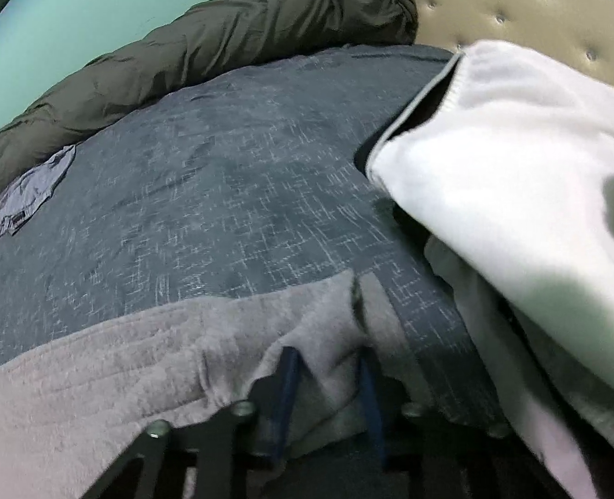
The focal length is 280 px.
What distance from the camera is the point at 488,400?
10.3cm

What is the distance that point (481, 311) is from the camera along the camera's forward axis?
11.6cm

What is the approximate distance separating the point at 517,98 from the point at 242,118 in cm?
32.9

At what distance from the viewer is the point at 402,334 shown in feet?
0.438

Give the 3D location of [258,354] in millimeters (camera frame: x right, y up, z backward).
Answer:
(-23, -48, -124)

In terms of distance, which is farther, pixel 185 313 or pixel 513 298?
pixel 185 313

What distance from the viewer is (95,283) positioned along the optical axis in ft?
0.618

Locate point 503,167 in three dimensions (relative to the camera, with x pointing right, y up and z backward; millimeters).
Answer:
(63, 29, -73)

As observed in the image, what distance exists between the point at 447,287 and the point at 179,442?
0.503 ft

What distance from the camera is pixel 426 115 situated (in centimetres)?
11.7

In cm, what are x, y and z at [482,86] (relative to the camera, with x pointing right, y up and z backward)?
(7.5, 7.7, -9.2)

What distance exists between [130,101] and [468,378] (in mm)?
702

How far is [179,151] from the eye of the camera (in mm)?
308

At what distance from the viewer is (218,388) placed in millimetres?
116

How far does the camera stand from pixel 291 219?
0.202 m

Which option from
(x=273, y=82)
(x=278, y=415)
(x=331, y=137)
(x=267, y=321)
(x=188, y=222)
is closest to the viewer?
(x=278, y=415)

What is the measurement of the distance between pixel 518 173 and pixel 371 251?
0.369 feet

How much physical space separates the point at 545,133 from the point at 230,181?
234 millimetres

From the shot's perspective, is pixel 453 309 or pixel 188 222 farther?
pixel 188 222

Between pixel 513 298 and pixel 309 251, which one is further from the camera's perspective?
pixel 309 251

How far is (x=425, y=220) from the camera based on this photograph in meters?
0.100

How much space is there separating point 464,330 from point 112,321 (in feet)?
0.692

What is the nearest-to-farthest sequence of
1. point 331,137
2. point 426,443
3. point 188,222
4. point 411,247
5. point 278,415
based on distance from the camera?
1. point 426,443
2. point 278,415
3. point 411,247
4. point 188,222
5. point 331,137
